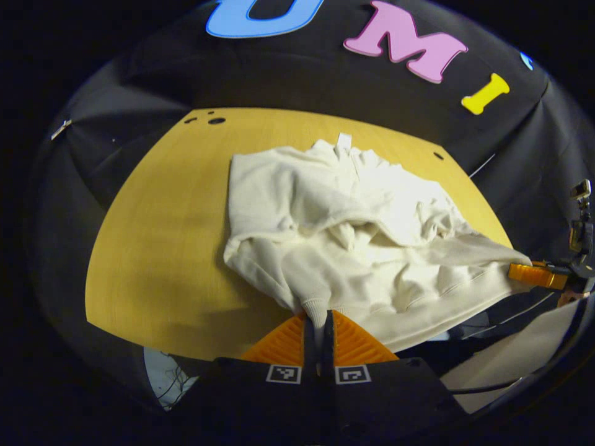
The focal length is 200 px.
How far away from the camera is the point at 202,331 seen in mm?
202

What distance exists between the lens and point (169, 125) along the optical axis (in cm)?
44.8

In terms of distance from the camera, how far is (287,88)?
489 millimetres

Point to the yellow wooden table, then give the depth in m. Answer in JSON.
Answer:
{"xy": [159, 248], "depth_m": 0.259}

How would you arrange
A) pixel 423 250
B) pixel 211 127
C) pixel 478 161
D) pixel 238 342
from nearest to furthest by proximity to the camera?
1. pixel 238 342
2. pixel 423 250
3. pixel 211 127
4. pixel 478 161

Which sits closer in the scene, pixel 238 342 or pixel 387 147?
pixel 238 342

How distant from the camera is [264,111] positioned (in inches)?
21.85

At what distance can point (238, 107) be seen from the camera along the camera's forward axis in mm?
553

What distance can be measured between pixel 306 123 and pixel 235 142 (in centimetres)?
23.5

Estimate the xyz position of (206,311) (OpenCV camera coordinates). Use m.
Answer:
(-0.126, 0.132, 0.220)

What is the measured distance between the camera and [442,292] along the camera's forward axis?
210mm

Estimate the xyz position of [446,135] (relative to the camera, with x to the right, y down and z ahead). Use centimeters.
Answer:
(54.6, -38.5, 52.1)

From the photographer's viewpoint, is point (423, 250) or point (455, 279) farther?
point (423, 250)

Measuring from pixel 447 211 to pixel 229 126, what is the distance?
0.595m

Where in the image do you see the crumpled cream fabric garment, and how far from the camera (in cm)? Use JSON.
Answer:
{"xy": [357, 236], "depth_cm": 27.2}

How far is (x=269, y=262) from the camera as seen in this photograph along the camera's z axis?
0.705ft

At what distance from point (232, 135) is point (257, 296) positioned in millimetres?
432

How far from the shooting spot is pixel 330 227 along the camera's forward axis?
26.6 cm

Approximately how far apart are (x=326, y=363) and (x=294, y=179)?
30.0 centimetres
